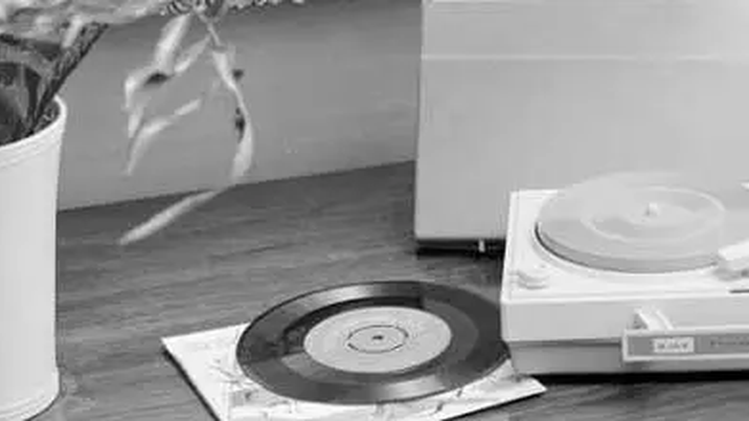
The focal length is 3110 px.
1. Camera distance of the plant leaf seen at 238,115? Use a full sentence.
The depth of the plant leaf seen at 238,115 is 6.3 ft.
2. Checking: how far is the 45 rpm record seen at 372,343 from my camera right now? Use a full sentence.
From where the picture was taken, the 45 rpm record seen at 372,343 is about 7.1 ft away.
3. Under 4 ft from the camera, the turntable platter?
No.
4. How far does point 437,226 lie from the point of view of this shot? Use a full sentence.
In this image, the depth of point 437,226 is roughly 7.6 ft.
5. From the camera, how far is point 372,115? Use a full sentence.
The distance between the lens and point 372,115 is 8.4 ft.
